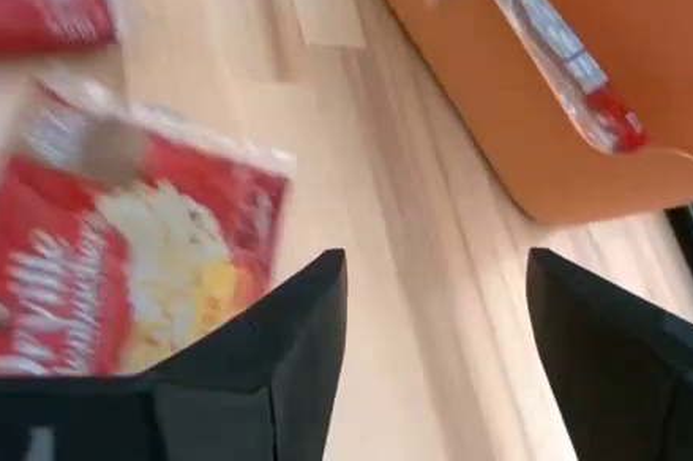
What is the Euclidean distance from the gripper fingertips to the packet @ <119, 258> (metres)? 0.130
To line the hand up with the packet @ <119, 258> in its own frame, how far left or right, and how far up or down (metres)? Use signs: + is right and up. (-0.108, -0.033)
